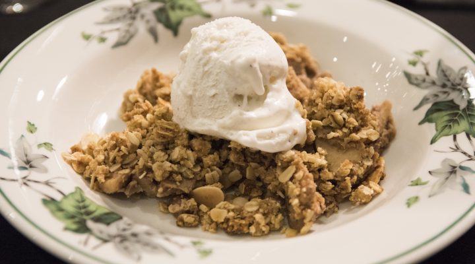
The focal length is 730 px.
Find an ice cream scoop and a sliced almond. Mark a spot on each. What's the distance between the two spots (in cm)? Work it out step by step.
Ice cream scoop: pixel (236, 87), depth ≈ 31.1 cm
Sliced almond: pixel (208, 195), depth ≈ 31.1 cm
Difference across the image ≈ 4.8 cm
Depth difference = 31.1 - 31.1 = 0.0 cm
Straight-line distance = sqrt(difference across the image^2 + depth difference^2) = sqrt(4.8^2 + 0.0^2) = 4.8 cm
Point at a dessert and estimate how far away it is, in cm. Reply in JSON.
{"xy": [232, 164], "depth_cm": 31.9}
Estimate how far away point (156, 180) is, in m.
0.32
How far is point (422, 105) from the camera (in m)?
0.34
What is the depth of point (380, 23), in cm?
39.6
